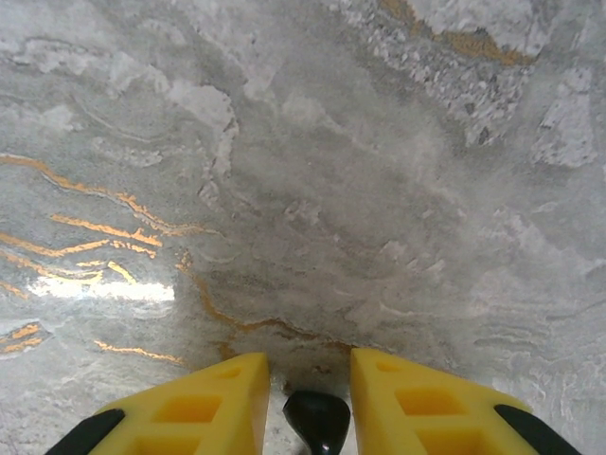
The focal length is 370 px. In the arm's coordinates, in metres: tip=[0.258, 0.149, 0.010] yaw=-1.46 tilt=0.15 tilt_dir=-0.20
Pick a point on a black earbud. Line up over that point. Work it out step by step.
Black earbud: pixel (319, 421)
Going straight down, the gripper lands at: (308, 367)
Offset right in the picture ≈ 0.002 m
Offset up in the picture ≈ -0.009 m
Picture right, in the arm's axes = (cos(yaw), sin(yaw)) = (cos(-1.46), sin(-1.46)) = (0.111, -0.994)
Picture up, in the arm's axes = (-sin(yaw), cos(yaw)) = (0.994, 0.111)
Move = offset right * picture right + offset up * picture up = 0.002 * (0.111, -0.994) + (-0.009) * (0.994, 0.111) = (-0.009, -0.003) m
New position = tip + move = (0.258, 0.149) + (-0.009, -0.003) = (0.249, 0.146) m
Distance to move = sqrt((-0.009)^2 + (-0.003)^2) = 0.009 m
Lined up already (within 0.02 m)? 0.009 < 0.02, so yes
